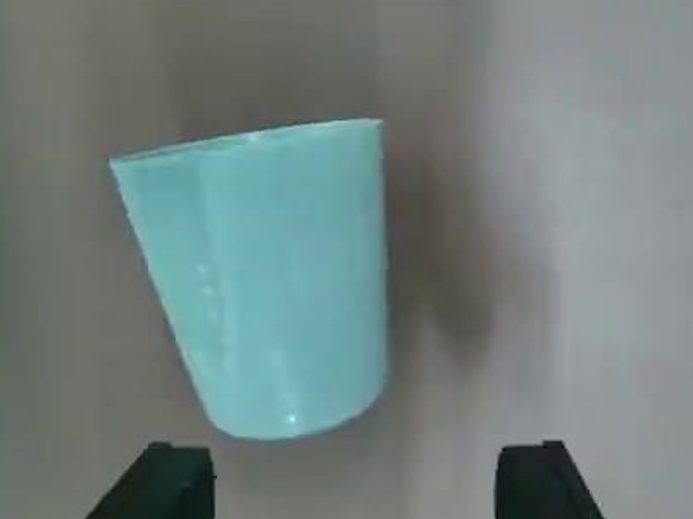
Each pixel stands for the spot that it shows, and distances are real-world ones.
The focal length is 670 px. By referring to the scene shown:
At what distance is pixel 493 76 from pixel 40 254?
0.17 meters

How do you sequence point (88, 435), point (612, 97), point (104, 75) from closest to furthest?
point (612, 97) < point (104, 75) < point (88, 435)

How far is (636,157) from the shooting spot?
0.21 meters

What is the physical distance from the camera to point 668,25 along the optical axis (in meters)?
0.21

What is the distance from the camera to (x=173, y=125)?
0.23 m

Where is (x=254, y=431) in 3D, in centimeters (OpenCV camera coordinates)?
(-2.5, 4.8, 19.0)

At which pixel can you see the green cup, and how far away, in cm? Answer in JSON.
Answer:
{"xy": [266, 273], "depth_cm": 17.1}

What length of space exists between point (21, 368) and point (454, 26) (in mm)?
198

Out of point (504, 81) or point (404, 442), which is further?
point (404, 442)

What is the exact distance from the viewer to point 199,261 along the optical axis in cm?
17.2

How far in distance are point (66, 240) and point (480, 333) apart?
5.93 inches

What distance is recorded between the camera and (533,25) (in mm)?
213

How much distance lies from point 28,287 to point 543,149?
18.9cm

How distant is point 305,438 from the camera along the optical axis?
0.24 metres

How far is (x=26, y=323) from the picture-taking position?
0.25 m

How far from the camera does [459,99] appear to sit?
0.22 meters

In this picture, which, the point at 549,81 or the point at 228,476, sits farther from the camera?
the point at 228,476

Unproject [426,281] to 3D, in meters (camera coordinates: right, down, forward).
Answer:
(0.028, 0.008, 0.230)
